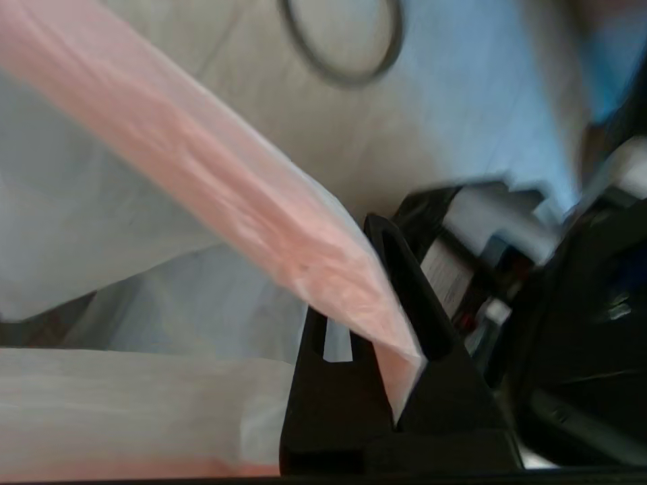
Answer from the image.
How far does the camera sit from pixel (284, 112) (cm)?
67.9 cm
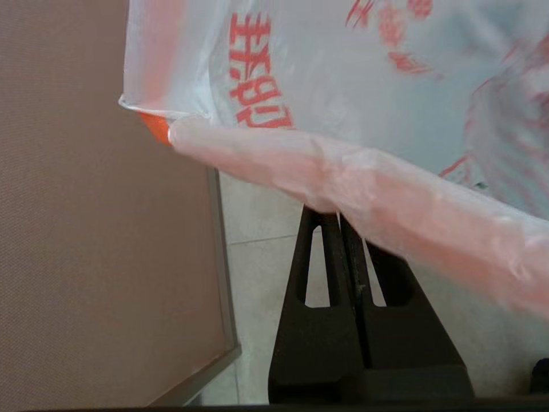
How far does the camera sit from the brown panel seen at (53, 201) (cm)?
27.4 cm
